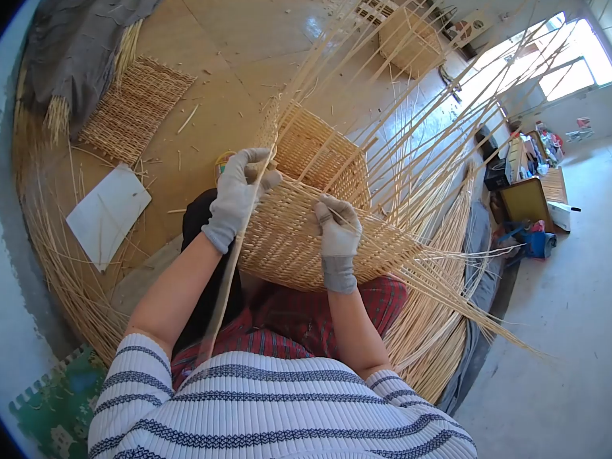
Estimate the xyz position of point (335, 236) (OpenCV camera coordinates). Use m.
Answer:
(0.049, 0.012, 0.408)

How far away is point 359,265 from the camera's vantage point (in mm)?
606

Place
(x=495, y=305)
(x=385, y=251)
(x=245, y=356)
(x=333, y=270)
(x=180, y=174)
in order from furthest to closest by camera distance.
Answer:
(x=495, y=305) > (x=180, y=174) > (x=385, y=251) > (x=333, y=270) > (x=245, y=356)

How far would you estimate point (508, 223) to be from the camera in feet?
5.968

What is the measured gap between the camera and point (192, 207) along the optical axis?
0.456m

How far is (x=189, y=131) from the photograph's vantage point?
0.853 m

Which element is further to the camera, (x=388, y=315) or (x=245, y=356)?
(x=388, y=315)

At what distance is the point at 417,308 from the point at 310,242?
0.793 metres

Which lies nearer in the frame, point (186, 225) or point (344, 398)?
point (344, 398)

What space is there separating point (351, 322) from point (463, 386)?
144.8 centimetres

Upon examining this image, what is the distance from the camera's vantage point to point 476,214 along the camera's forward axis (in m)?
1.582

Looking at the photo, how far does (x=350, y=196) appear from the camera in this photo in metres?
0.862

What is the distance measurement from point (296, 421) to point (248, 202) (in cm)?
30.4

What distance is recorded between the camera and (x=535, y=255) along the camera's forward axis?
1.466 metres

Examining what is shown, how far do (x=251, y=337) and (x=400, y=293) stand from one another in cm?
38.6

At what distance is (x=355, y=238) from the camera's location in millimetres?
419

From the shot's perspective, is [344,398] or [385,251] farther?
[385,251]

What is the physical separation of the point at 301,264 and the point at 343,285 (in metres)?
0.207

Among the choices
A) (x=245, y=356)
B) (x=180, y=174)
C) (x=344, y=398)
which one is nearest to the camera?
(x=344, y=398)

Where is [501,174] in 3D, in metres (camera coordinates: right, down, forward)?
(1.733, -0.495, 1.624)

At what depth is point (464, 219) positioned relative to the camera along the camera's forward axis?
137.5cm

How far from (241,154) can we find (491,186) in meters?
2.344

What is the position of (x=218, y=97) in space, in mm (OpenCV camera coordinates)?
(-395, -574, 920)
